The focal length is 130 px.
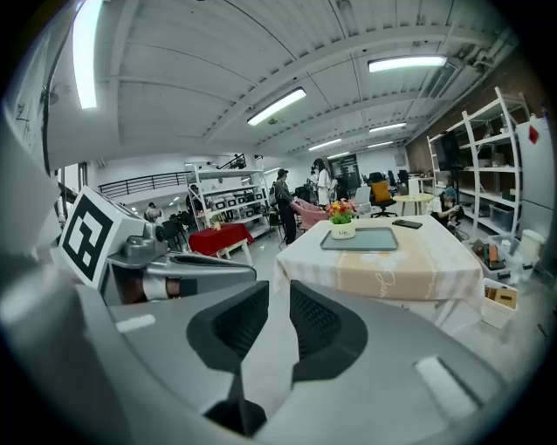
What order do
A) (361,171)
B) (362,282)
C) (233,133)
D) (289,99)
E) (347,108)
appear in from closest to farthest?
(362,282)
(289,99)
(347,108)
(233,133)
(361,171)

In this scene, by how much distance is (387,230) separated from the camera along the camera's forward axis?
57.7 cm

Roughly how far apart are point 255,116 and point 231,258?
2.776m

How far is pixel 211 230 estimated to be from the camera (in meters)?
1.944

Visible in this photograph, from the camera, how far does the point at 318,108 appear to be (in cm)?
249.9

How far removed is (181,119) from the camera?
1798 millimetres

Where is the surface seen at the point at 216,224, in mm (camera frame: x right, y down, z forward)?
(-934, 37, 1900)

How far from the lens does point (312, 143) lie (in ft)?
16.141

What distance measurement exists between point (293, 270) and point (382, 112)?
5018 mm

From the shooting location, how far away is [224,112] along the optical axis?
206.3 centimetres

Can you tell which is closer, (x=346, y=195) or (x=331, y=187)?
(x=331, y=187)

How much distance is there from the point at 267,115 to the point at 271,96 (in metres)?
0.409

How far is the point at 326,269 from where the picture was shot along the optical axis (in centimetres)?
47.0

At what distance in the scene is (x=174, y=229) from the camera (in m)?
2.864

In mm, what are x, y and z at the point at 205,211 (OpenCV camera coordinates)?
(-1394, -201, 2333)

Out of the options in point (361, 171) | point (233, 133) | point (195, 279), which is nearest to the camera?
point (195, 279)

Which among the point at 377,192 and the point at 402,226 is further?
the point at 377,192

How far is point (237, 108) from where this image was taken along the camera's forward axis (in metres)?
1.868

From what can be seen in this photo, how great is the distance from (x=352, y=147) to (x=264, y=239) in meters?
5.575

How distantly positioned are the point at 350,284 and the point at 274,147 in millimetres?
5447

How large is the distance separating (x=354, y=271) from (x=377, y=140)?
6.910 m

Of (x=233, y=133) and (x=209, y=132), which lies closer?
(x=209, y=132)

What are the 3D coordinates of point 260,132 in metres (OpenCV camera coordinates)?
(-0.521, -2.600, 3.321)
